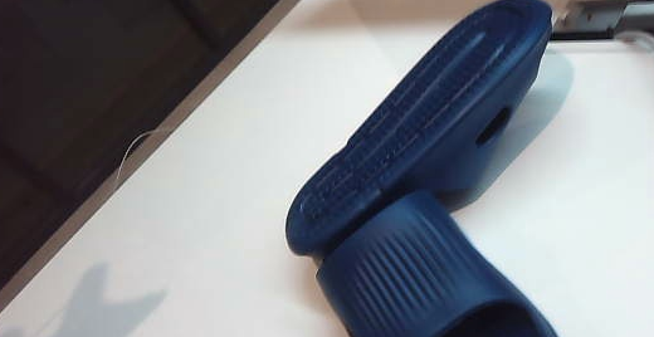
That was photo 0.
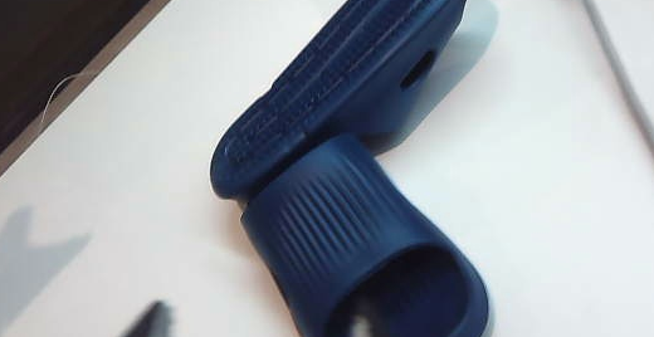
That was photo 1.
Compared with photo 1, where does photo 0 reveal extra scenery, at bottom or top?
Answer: top
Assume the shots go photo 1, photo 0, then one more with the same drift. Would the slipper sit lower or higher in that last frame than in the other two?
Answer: lower
